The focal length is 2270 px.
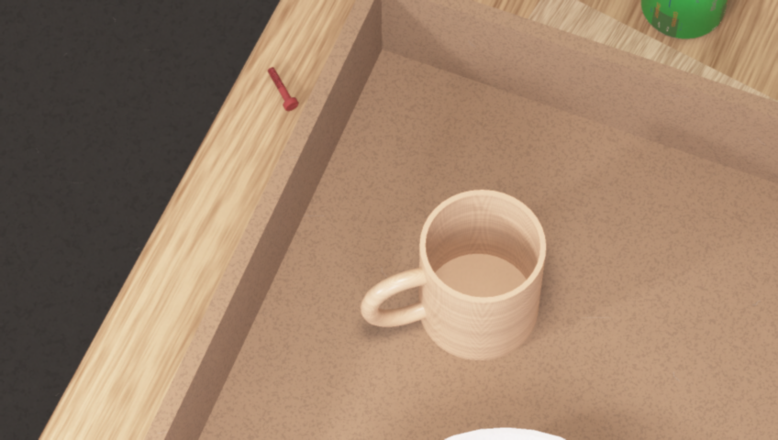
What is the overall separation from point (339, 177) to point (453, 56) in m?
0.102

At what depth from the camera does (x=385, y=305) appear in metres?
1.320

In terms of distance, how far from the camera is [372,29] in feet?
4.449

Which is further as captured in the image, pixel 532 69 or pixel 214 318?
pixel 532 69

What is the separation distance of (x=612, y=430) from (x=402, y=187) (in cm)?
19.6

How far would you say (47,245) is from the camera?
6.963 feet

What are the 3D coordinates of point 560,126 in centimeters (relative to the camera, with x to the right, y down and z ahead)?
(10.4, -5.7, 137.5)

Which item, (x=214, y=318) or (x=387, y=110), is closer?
(x=214, y=318)

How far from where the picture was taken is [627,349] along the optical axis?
1.307 meters

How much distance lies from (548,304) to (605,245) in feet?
0.171

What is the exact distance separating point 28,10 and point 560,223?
3.372 feet

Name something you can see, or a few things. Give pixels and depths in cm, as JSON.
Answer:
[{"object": "bolt", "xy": [283, 91], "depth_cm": 138.3}]

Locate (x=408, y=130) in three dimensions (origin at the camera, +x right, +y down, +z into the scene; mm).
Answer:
(12, -54, 1374)

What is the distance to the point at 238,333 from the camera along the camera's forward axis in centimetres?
128.9

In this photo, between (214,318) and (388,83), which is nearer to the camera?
(214,318)

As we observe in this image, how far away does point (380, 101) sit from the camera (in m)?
1.383

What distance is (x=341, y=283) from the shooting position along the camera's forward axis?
1327 mm

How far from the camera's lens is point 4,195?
7.042 feet
